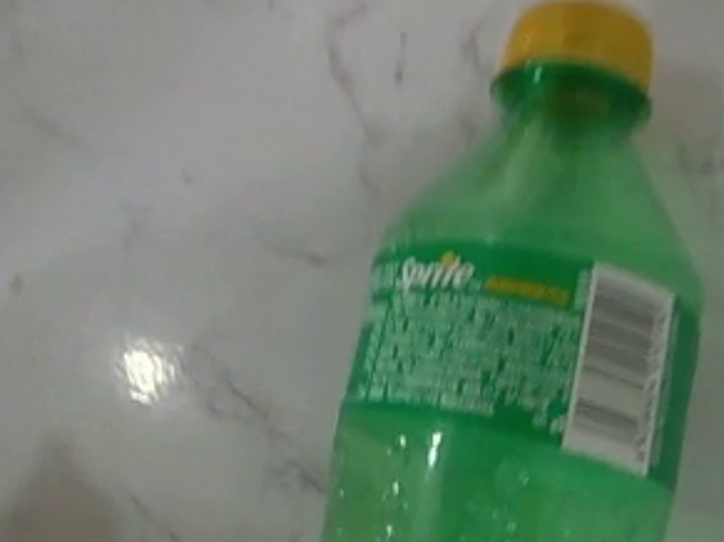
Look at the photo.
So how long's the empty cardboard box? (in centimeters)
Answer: I can't find the empty cardboard box in this picture.
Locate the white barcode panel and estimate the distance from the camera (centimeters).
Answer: (618, 359), 16.0 cm
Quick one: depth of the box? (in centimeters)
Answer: I can't find the box in this picture.
